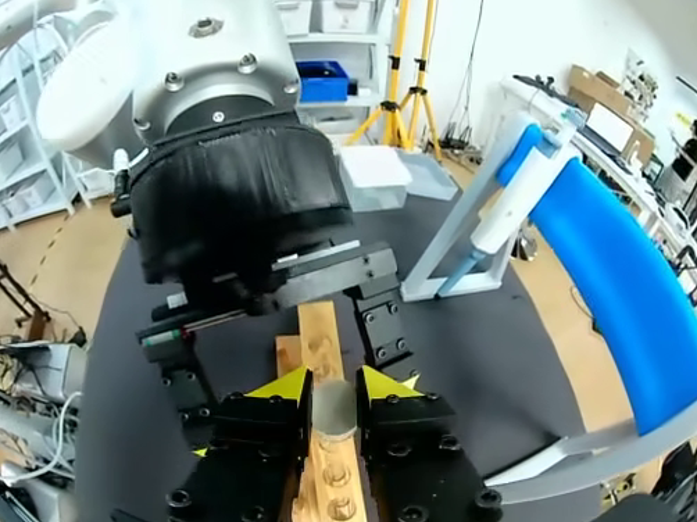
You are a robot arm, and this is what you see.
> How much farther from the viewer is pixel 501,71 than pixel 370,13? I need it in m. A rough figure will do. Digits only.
0.47
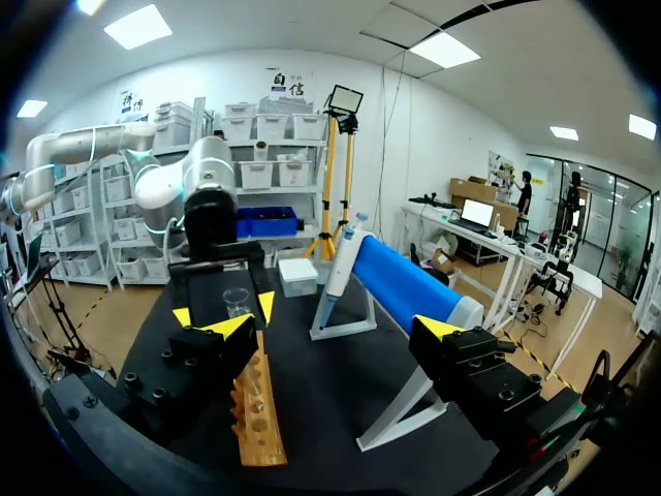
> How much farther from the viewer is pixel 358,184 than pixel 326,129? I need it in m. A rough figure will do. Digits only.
0.76
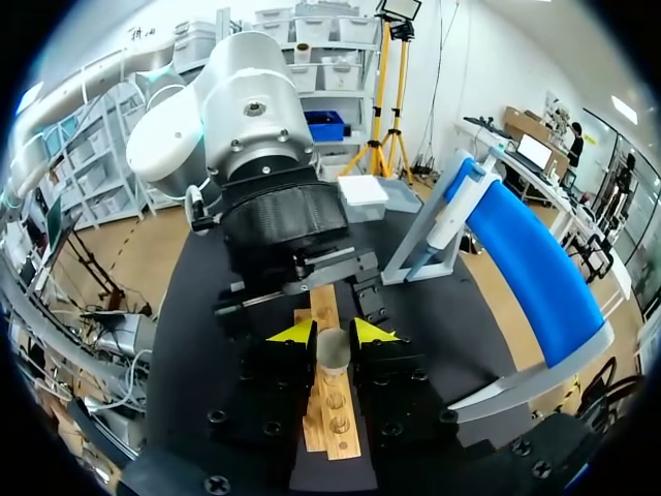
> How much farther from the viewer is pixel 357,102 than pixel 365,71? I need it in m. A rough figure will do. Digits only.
0.34
